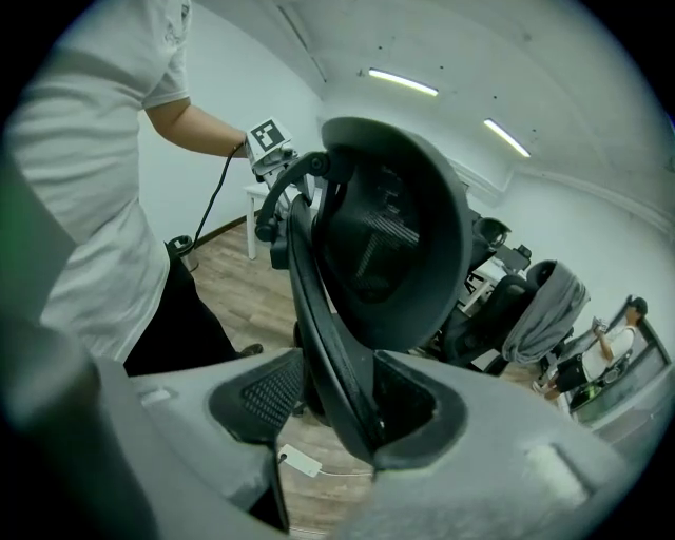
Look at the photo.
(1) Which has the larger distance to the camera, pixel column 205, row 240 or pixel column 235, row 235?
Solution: Pixel column 235, row 235.
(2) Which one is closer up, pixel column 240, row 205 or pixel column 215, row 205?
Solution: Pixel column 215, row 205.
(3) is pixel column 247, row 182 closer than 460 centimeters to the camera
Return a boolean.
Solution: True
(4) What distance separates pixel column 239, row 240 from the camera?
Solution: 194 centimeters.
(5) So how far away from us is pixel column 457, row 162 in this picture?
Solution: 289 centimeters.
